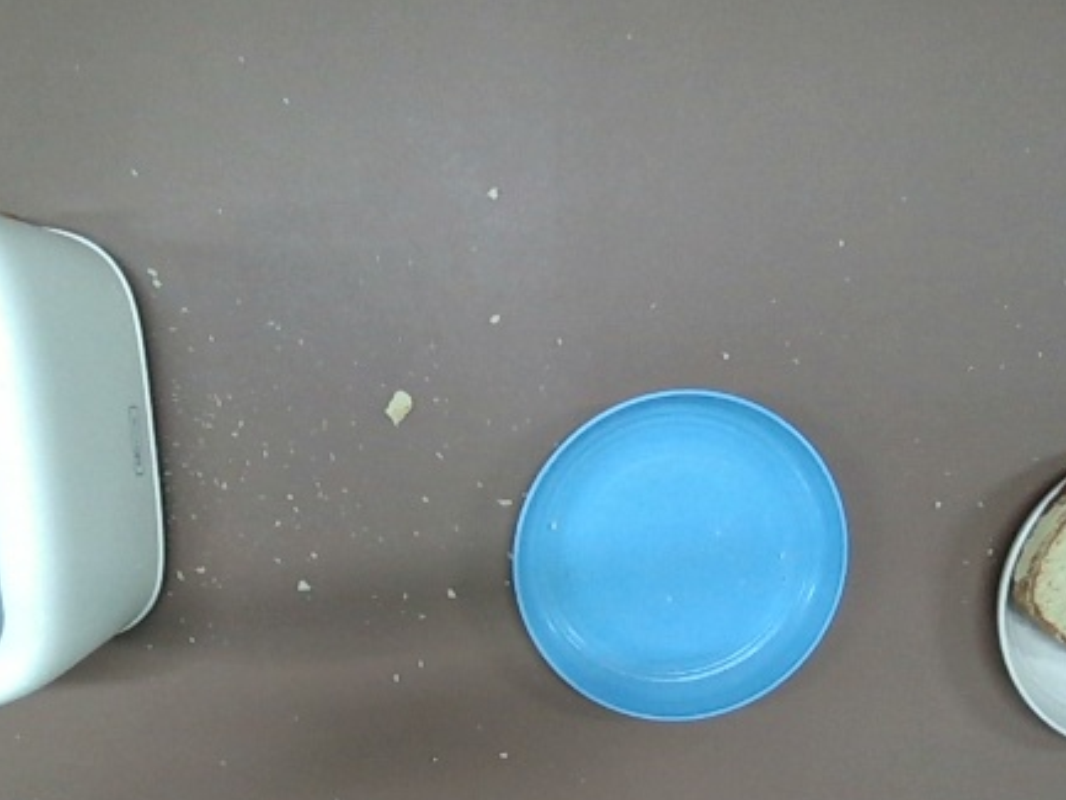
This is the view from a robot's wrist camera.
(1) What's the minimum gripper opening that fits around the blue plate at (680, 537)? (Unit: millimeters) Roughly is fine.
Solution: Around 198 millimeters, I'd say.
